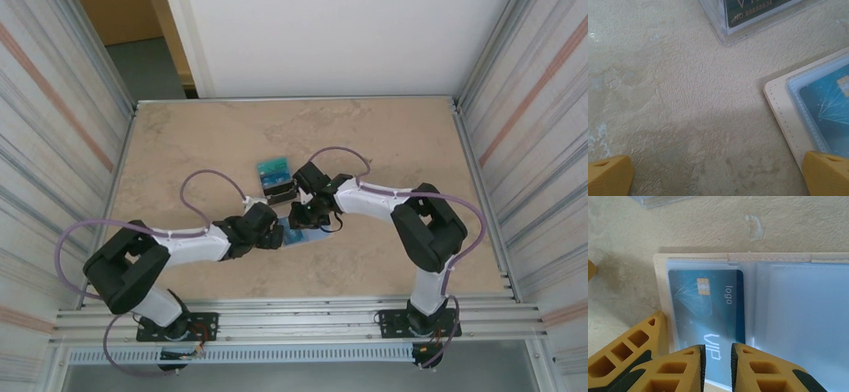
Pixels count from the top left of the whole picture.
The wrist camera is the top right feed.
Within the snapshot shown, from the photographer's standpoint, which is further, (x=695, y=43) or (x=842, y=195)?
(x=695, y=43)

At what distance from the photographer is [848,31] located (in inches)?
4.49

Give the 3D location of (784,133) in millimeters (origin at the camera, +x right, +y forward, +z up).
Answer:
(39, 102, -21)

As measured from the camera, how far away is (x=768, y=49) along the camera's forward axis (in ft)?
0.36

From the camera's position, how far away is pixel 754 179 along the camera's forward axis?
0.10 m

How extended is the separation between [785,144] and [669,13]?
0.357 ft

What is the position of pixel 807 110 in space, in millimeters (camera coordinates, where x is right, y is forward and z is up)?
(51, 99, -7)

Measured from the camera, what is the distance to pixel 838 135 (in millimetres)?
96

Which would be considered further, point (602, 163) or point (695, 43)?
point (695, 43)

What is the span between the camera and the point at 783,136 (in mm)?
102

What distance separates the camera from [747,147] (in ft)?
0.33

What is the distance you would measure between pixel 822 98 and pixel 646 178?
10.9cm

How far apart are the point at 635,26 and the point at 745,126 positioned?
9.3 centimetres

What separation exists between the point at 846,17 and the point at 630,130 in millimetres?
156

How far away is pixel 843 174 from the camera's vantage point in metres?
0.07

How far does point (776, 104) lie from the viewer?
4.09 inches
